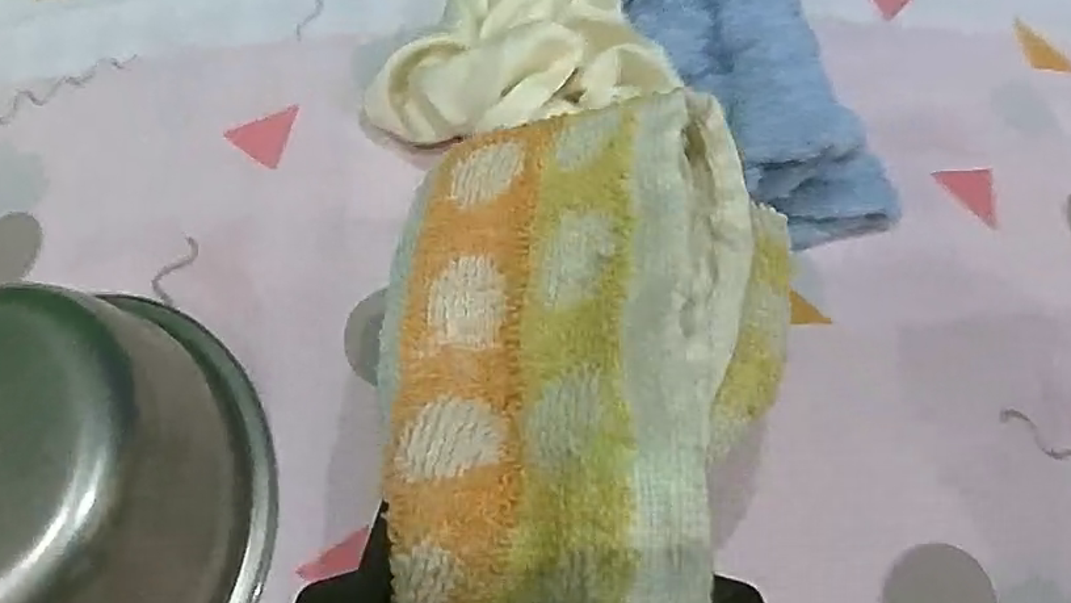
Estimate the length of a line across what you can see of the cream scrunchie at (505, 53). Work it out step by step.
Actual span ≈ 7.4 cm
Edges: (376, 77), (624, 13)
Span in pixels = √((624 - 376)² + (77 - 13)²) = 256 px
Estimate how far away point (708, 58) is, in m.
0.211
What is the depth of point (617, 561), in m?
0.089
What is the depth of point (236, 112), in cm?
25.1
